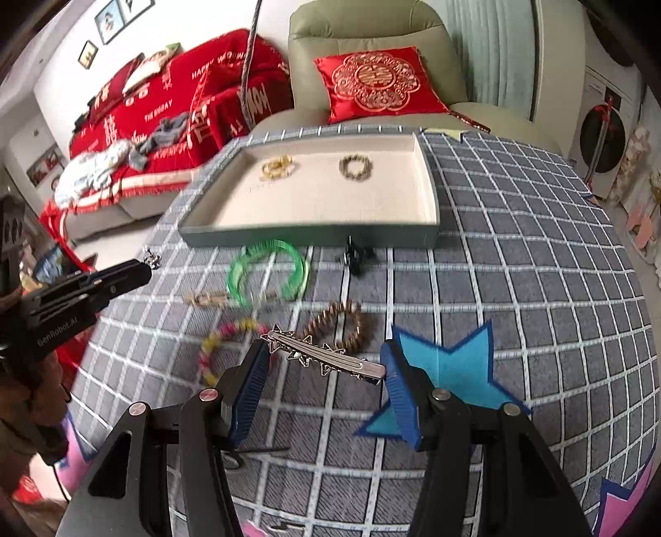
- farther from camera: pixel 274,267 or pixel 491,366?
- pixel 274,267
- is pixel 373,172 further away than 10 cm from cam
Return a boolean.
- true
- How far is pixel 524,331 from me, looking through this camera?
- 16 cm
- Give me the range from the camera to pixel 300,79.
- 83 cm
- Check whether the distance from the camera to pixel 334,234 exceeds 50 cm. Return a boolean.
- false
